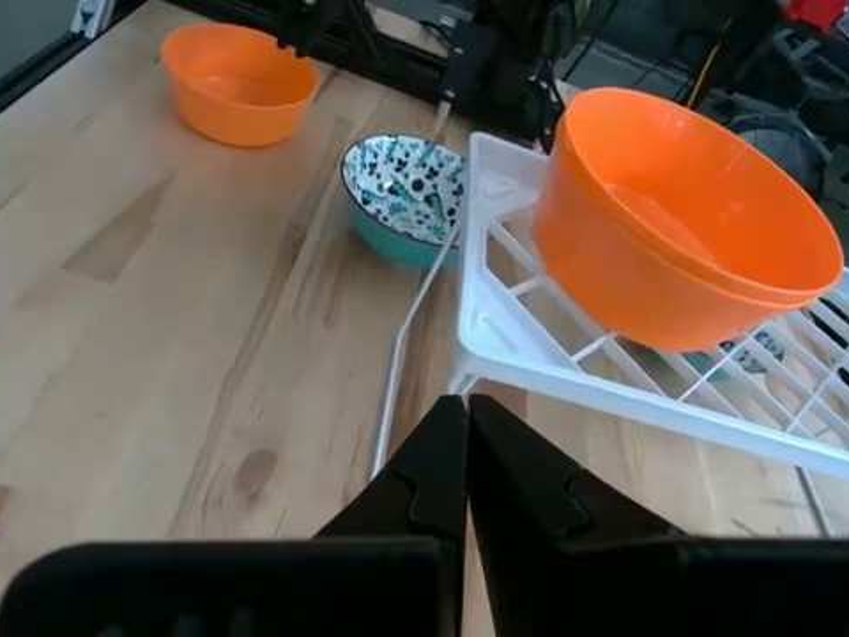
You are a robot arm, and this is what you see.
The width of the orange bowl seen at (697,271) is 10.0 centimetres.
The orange bowl seen at (697,271) and the plain orange-red mini bowl seen at (241,78) differ in depth, and the closer of them is the orange bowl.
distance from the orange bowl seen at (697,271) to the plain orange-red mini bowl seen at (241,78) is roughly 45.0 centimetres
